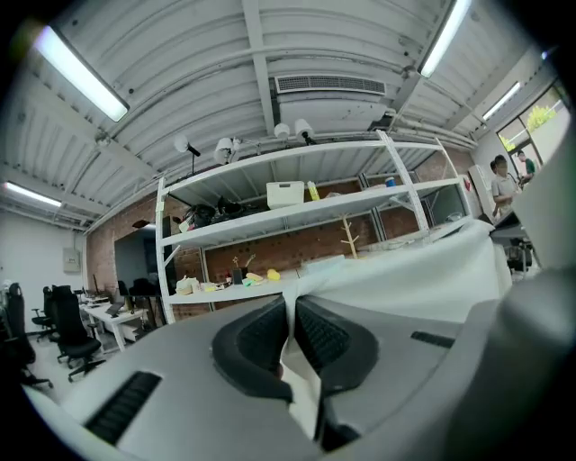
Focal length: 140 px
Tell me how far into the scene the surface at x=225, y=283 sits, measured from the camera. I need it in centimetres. 89.3 centimetres
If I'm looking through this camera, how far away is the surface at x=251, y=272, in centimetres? 136.0 centimetres
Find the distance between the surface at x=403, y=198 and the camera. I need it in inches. 36.7 inches
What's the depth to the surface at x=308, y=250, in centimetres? 138.5 centimetres
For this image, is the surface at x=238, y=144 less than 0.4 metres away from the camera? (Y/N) N
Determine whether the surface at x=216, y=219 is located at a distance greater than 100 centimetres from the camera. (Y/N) N
